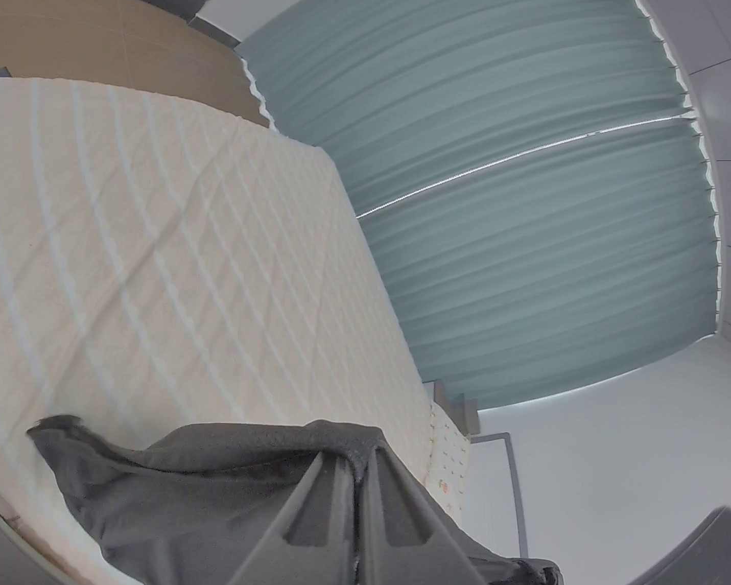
The picture puts the surface at (395, 74) at a depth of 1.35 meters.
In the real scene, the surface at (448, 326) and the surface at (385, 285) are separated by 0.52 meters, point to point.
The camera is separated from the surface at (385, 285) by 1.79 meters.
From the surface at (300, 65) to the surface at (469, 396) it is 2.72 meters.
The estimated depth of the surface at (313, 350) from the camera is 0.66 meters.
When the surface at (469, 396) and the surface at (549, 234) are compared by camera distance, the farther is the surface at (469, 396).
In camera coordinates, the surface at (300, 65) has a depth of 1.46 meters.
